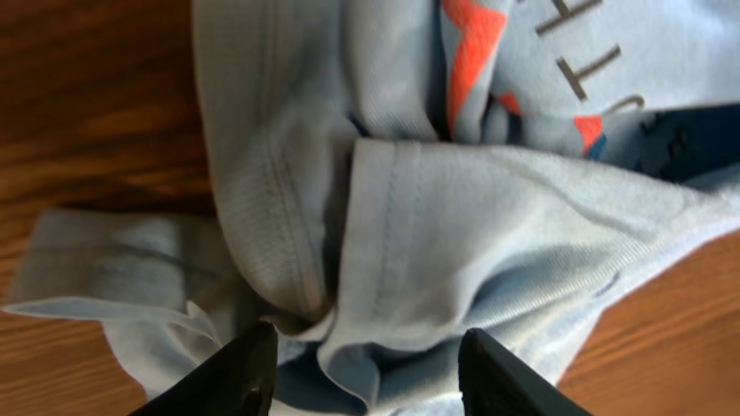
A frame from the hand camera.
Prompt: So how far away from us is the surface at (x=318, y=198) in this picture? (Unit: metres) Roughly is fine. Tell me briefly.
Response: Its depth is about 0.11 m.

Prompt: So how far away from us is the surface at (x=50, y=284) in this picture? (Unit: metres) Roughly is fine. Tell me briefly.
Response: Its depth is about 0.11 m.

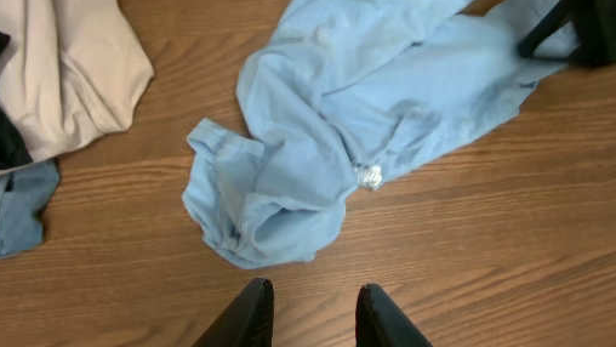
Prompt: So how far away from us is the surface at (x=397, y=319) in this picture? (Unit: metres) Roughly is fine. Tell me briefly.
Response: Its depth is about 0.07 m.

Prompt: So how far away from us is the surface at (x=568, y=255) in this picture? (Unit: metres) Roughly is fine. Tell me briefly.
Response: Its depth is about 0.42 m.

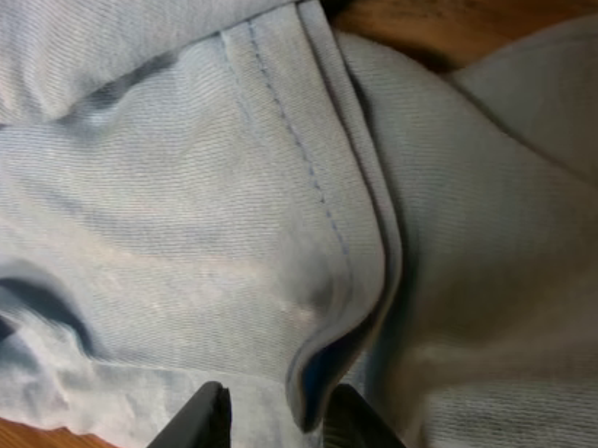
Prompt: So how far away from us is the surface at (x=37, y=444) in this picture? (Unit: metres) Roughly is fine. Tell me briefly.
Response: Its depth is about 0.20 m.

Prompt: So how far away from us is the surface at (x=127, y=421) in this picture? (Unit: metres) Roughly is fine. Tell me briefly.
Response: Its depth is about 0.15 m.

